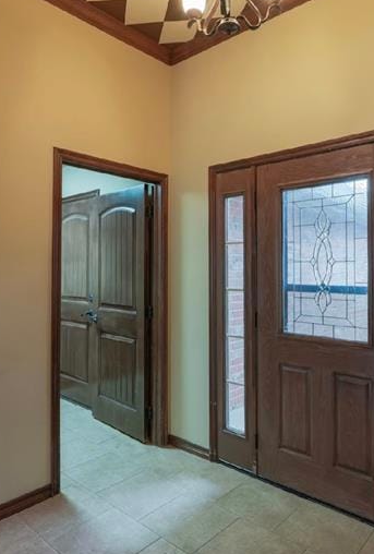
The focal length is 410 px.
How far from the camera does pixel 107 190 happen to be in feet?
12.1

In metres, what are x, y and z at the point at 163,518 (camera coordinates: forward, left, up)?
(2.37, 0.13, -1.32)

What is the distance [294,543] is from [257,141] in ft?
7.49

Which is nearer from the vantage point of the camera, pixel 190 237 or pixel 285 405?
pixel 285 405

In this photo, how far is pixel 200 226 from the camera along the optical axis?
3.01m

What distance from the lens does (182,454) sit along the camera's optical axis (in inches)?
123

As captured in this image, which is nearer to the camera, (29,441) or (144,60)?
(29,441)

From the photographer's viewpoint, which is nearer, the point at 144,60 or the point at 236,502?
the point at 236,502

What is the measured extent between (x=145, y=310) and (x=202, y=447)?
3.55ft

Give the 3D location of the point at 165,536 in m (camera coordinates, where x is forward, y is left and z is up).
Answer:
(2.22, 0.11, -1.33)

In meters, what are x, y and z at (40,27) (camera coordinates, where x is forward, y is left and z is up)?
(2.46, 0.88, 1.50)

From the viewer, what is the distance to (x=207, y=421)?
3.01m

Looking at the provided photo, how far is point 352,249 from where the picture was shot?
2.24m

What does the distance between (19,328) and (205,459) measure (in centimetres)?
159

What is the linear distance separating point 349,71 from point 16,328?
237 centimetres

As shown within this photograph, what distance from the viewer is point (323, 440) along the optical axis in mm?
2417

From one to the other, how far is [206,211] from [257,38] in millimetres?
1194

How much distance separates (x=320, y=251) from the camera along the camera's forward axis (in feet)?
7.79

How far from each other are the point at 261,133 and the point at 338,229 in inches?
32.6

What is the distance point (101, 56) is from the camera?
109 inches

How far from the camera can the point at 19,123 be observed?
7.82 ft
